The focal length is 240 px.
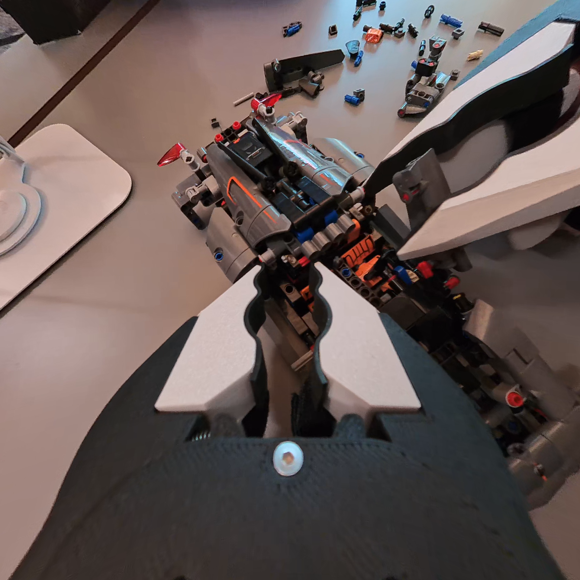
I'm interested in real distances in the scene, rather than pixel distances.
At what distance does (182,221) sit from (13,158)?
0.682 feet

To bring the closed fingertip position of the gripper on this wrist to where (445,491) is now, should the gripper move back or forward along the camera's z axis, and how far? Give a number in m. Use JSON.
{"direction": "back", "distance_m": 0.107}

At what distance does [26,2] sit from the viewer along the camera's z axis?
0.308 metres

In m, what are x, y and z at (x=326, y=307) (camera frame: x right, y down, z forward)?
(0.015, 0.007, 0.098)

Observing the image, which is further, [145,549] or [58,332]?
[58,332]

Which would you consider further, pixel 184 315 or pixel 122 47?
pixel 122 47

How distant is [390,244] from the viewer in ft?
0.463

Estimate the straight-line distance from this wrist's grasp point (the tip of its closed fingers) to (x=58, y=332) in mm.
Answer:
194

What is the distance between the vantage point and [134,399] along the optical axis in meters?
0.064

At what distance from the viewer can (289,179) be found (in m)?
0.141

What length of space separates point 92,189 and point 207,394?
26.9 cm

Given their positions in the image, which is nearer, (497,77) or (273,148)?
(497,77)

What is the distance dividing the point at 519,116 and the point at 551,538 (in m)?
0.210

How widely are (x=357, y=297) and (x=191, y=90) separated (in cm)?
31.6

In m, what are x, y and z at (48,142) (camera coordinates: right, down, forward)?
(-0.263, -0.161, 0.265)

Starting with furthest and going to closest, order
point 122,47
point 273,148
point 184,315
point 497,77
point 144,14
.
point 144,14 > point 122,47 > point 184,315 > point 273,148 > point 497,77

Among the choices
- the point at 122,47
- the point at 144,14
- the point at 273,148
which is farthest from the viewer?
the point at 144,14

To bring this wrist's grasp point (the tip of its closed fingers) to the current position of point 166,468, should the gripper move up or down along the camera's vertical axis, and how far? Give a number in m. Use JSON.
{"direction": "down", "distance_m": 0.051}

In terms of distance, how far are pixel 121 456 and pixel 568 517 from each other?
0.206m

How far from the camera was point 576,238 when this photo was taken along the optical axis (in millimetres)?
169

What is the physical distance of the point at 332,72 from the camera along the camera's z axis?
25.5cm

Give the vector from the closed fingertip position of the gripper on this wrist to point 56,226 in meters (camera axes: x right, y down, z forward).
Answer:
(-0.216, -0.043, 0.073)

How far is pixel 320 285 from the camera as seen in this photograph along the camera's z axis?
4.34 inches

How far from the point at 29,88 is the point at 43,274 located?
28.9 centimetres

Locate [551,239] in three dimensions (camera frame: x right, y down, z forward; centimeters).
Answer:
(18.3, -3.5, 17.0)

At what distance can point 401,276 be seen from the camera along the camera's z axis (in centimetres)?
13.0

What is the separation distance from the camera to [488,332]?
0.107 m
